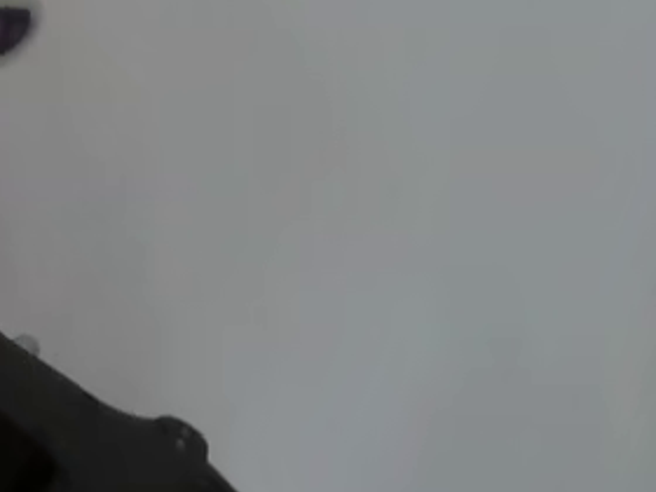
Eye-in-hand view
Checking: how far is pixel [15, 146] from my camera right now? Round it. 0.99 m
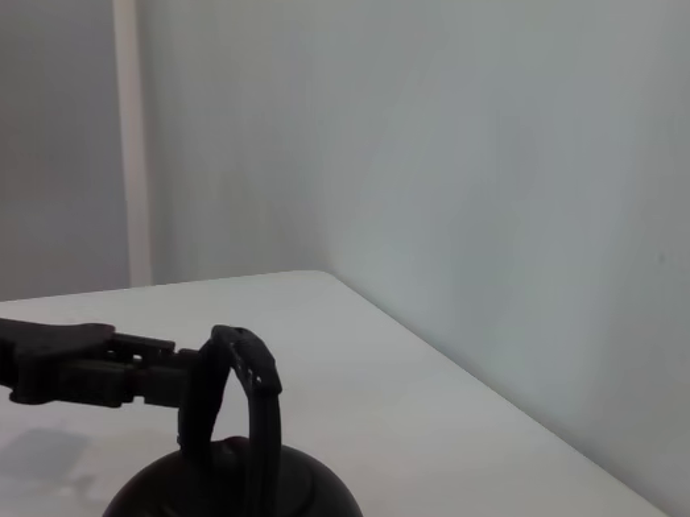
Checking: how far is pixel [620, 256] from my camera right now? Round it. 0.49 m
